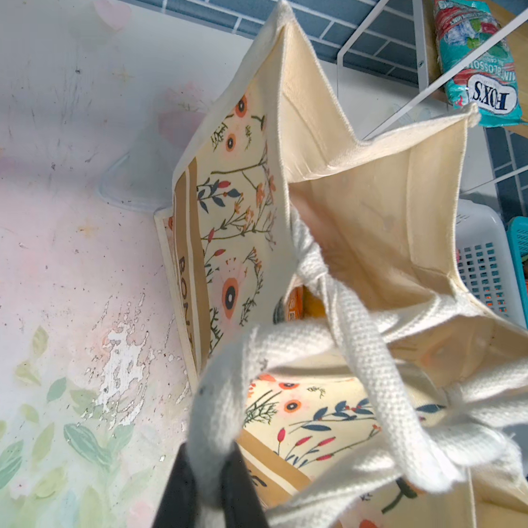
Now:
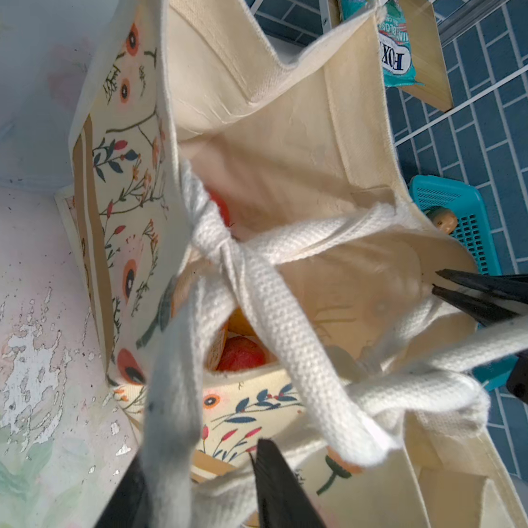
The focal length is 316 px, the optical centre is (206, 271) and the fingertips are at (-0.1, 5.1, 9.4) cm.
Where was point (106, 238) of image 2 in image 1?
[206, 258]
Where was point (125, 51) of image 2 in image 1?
[233, 113]
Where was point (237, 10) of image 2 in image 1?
[325, 93]
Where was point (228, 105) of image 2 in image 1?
[310, 165]
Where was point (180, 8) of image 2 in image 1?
[283, 88]
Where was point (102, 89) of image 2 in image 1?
[210, 139]
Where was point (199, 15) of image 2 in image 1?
[295, 93]
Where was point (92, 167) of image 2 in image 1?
[195, 200]
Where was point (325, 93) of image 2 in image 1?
[405, 172]
